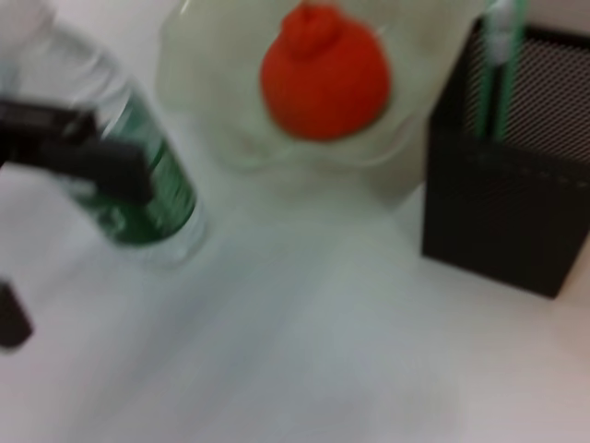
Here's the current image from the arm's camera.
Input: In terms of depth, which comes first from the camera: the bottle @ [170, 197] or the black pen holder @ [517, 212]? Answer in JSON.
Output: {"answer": "black pen holder"}
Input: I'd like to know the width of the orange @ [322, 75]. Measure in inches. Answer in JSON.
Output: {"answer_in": 3.2}
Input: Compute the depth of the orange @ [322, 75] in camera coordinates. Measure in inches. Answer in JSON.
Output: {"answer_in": 13.2}
